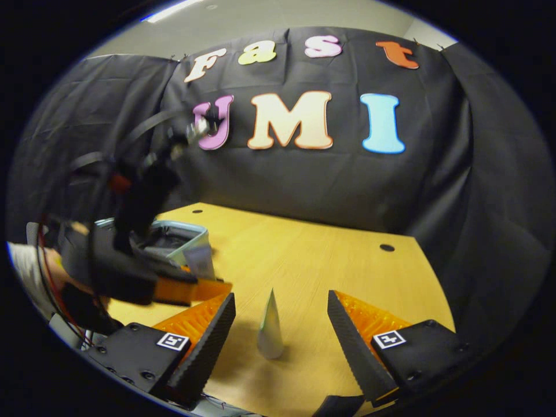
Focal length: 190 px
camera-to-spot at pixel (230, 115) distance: 79.9 cm.
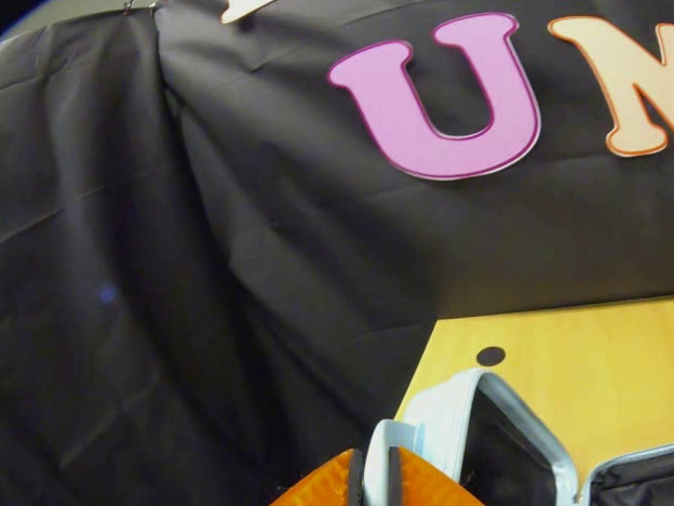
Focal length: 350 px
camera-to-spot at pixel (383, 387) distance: 80.6 cm.
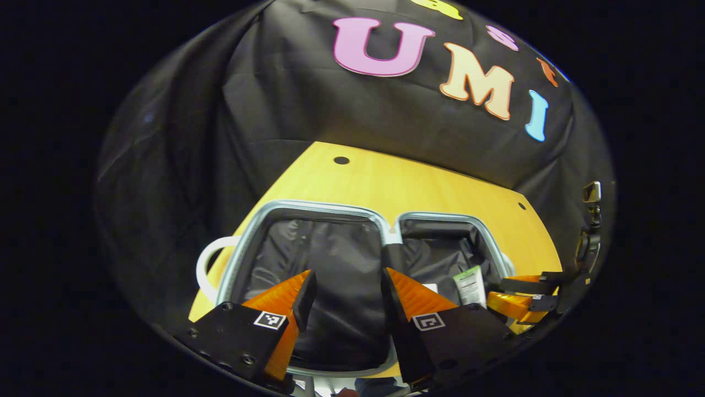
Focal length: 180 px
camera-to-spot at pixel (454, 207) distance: 46.5 cm.
